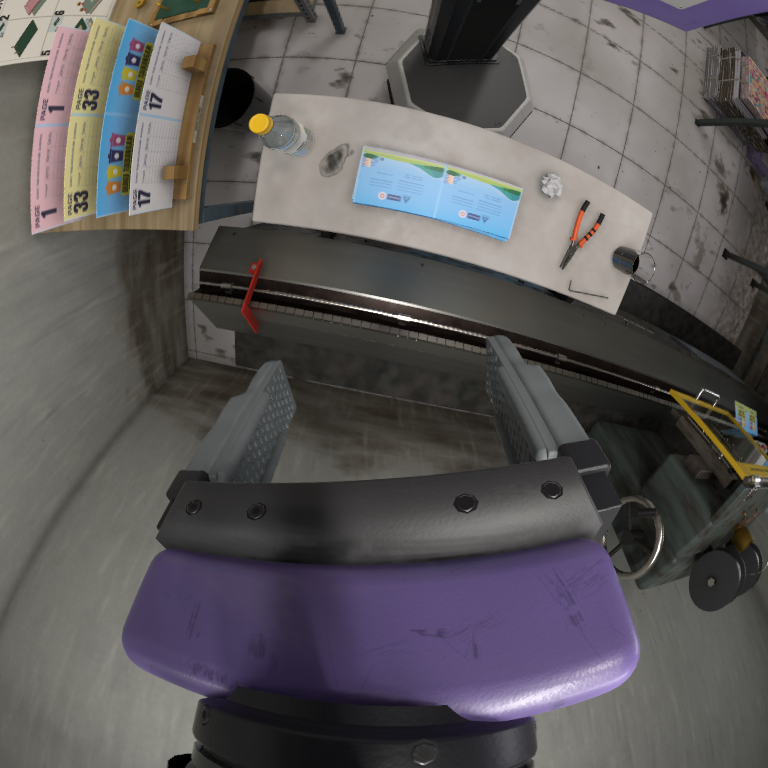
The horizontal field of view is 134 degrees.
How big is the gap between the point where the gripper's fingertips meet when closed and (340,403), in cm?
142.0

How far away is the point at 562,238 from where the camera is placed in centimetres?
59.3

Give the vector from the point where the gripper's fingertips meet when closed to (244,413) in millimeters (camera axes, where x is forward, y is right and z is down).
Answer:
(-38, -53, 16)

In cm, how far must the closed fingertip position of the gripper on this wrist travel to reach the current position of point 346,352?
67.3

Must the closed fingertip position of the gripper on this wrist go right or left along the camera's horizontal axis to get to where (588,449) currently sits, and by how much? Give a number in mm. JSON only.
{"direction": "right", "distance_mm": 53}

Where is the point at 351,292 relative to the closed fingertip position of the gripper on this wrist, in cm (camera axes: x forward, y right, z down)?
(48.8, -6.6, -17.9)

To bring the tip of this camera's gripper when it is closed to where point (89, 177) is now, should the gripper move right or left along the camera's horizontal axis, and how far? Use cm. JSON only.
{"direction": "left", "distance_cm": 43.8}

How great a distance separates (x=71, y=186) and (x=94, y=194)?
5.3 cm

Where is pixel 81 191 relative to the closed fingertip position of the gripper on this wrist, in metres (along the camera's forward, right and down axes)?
(0.120, -0.443, -0.277)

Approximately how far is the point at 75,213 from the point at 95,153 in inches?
3.85

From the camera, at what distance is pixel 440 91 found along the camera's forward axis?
2.437 ft

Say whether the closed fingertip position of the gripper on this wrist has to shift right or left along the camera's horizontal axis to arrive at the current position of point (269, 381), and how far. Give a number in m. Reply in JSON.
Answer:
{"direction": "left", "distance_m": 0.050}

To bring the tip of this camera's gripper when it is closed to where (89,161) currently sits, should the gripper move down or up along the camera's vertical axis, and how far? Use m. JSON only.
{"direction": "up", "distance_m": 0.322}

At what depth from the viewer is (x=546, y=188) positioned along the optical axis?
0.519 metres

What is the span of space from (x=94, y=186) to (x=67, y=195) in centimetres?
5.7

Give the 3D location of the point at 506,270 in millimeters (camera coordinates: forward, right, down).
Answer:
(644, 263, -244)

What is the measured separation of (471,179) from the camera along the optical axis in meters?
0.532

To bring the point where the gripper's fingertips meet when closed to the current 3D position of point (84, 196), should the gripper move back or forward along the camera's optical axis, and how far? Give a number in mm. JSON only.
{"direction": "forward", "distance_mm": 130}

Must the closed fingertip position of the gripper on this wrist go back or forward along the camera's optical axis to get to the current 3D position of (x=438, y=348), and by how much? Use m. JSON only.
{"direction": "forward", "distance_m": 0.518}

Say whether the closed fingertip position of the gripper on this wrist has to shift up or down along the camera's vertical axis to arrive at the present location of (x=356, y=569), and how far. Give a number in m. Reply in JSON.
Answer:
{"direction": "down", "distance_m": 0.037}
